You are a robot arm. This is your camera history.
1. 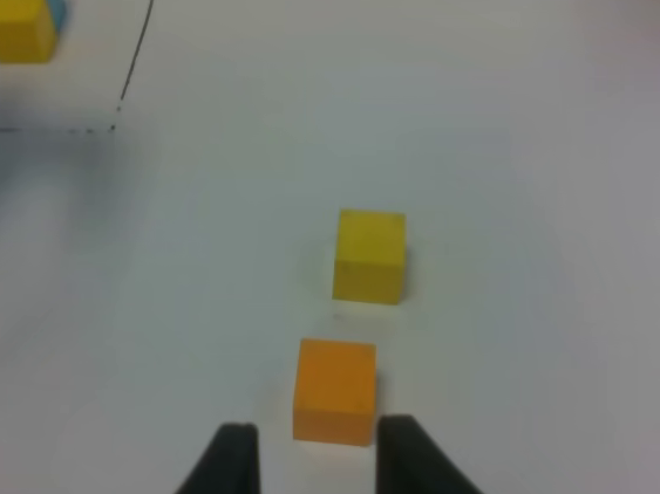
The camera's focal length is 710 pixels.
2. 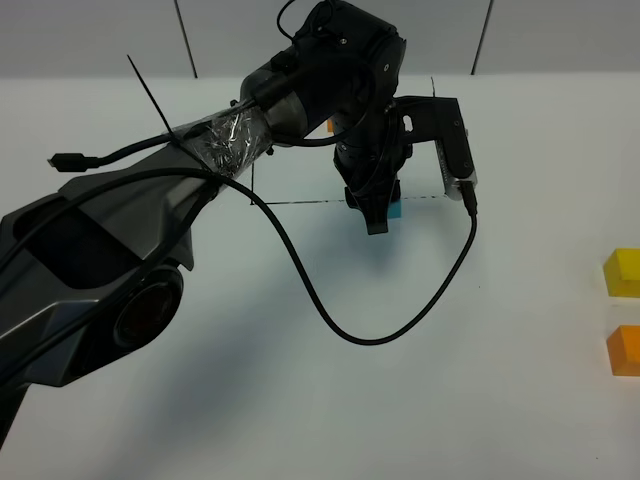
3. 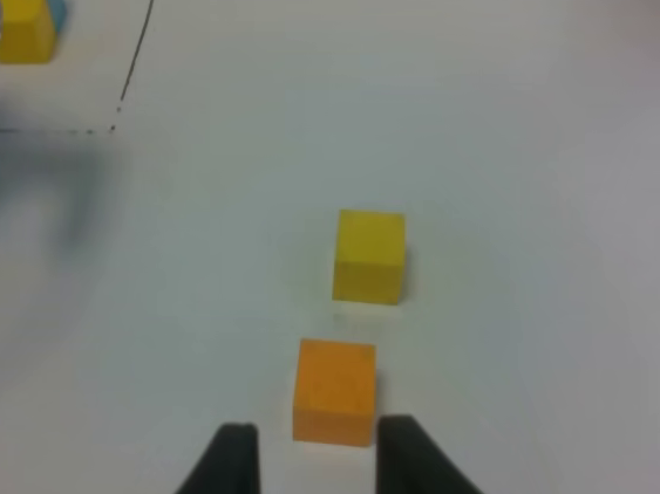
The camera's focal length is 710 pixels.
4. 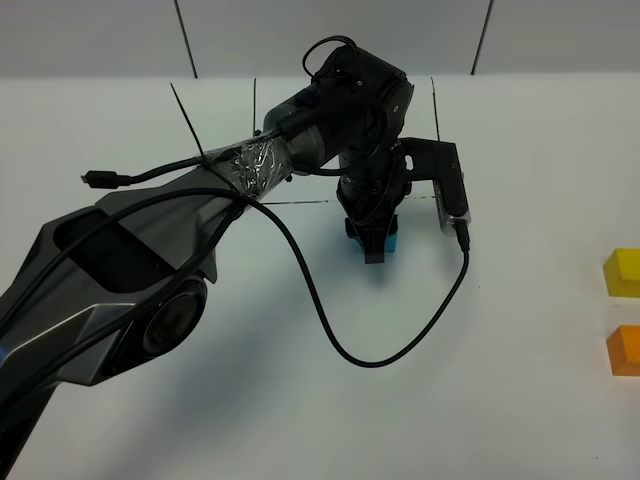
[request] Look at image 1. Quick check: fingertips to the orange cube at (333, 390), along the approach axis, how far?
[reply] 212 mm.
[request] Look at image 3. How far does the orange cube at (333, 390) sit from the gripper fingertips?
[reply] 245 mm.
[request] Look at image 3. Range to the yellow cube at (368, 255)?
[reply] 413 mm.
